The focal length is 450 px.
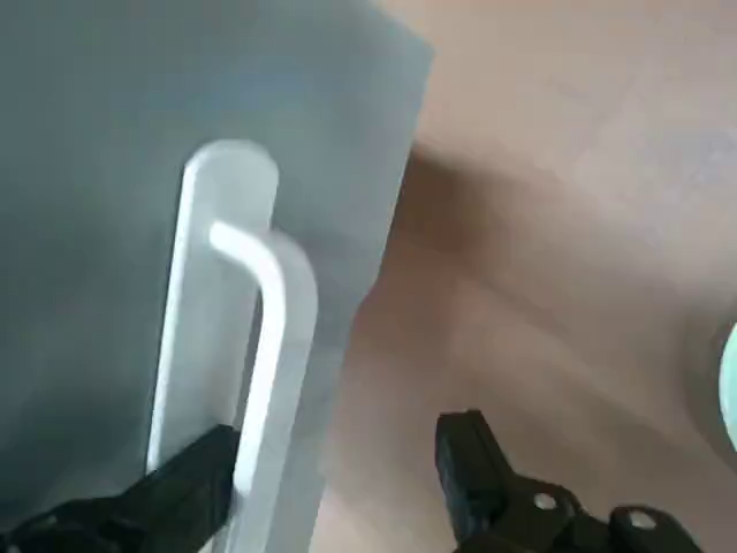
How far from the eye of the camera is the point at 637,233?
10.90 inches

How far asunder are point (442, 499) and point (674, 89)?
1.113ft

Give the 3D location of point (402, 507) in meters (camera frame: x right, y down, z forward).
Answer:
(0.027, 0.205, 0.401)

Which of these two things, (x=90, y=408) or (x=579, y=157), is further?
(x=579, y=157)

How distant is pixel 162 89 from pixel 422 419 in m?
0.335

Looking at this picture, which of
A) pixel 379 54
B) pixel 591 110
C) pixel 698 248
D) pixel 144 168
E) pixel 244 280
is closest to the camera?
pixel 144 168

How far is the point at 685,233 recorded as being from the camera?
26.2 centimetres

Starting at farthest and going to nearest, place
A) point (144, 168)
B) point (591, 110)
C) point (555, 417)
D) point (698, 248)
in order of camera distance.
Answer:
point (555, 417)
point (591, 110)
point (698, 248)
point (144, 168)

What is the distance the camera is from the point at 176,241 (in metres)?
0.114

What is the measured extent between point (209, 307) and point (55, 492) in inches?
2.34

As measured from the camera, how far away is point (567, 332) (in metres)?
0.306

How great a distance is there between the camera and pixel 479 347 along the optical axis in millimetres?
344

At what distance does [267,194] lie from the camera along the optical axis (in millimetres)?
128

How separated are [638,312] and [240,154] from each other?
0.266 m

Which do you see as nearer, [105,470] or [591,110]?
[105,470]

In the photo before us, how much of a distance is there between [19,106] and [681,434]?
1.127 feet

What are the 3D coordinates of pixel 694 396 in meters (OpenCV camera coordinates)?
(0.195, 0.070, 0.267)

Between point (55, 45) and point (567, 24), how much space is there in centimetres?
30.4

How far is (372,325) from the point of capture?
0.401 m

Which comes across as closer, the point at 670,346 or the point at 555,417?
the point at 670,346

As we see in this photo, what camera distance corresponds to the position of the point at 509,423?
0.335m

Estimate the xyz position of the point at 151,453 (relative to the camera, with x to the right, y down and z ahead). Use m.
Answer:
(-0.064, 0.050, 0.128)

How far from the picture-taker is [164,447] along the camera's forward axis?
12.8 cm
